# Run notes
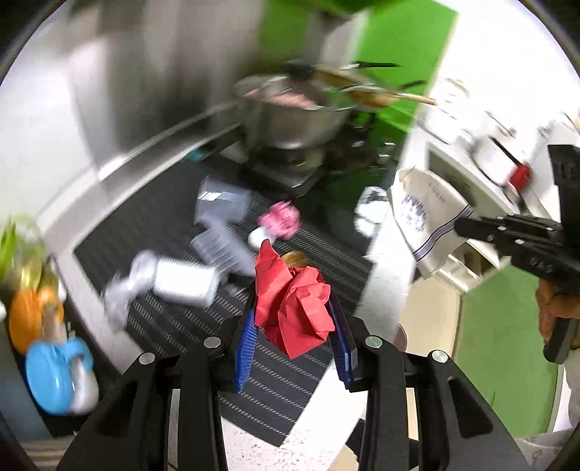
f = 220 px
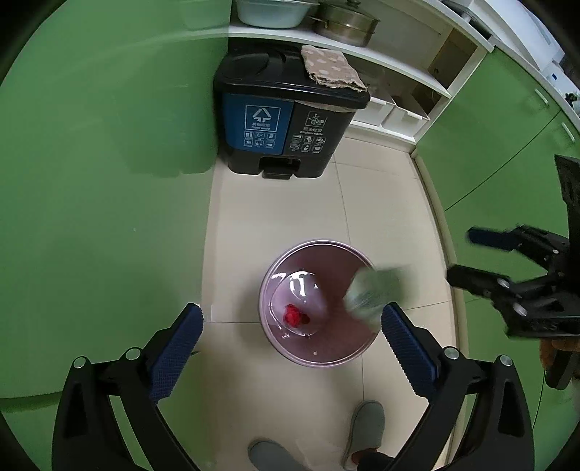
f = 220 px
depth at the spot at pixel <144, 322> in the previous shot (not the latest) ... 22.9 cm.
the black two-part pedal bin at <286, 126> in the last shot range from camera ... 55.2 cm.
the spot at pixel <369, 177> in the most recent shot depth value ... 85.8 cm.
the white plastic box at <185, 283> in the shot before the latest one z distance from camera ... 22.6 cm.
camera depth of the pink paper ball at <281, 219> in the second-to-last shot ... 32.6 cm.
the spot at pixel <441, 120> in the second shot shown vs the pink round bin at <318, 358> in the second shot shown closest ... The pink round bin at <318, 358> in the second shot shown.
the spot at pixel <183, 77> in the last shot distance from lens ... 23.6 cm.
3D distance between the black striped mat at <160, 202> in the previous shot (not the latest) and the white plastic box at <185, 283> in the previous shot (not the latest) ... 19.9 cm.
